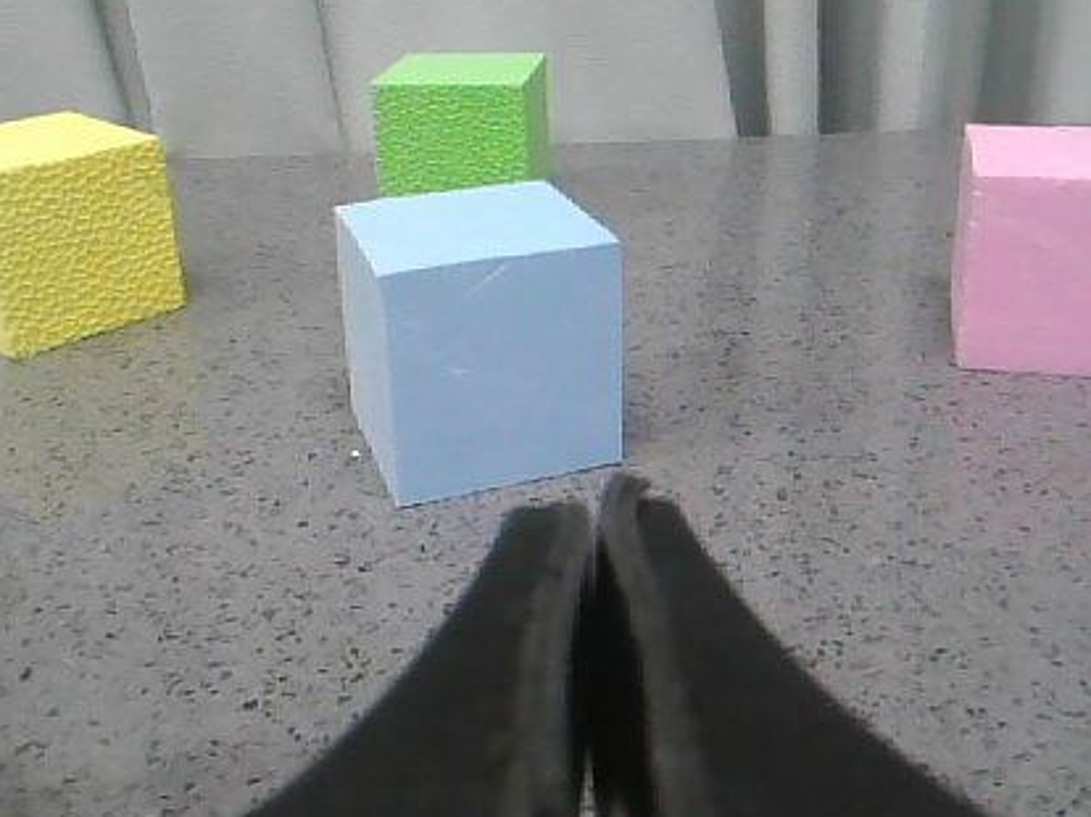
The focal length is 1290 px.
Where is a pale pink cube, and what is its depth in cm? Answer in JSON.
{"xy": [1081, 220], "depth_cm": 35.8}
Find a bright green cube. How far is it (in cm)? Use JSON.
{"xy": [462, 119], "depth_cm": 49.8}
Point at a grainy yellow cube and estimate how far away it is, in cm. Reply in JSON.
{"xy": [46, 238], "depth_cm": 40.4}
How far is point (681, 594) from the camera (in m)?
0.099
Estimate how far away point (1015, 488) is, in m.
0.316
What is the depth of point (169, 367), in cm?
39.9
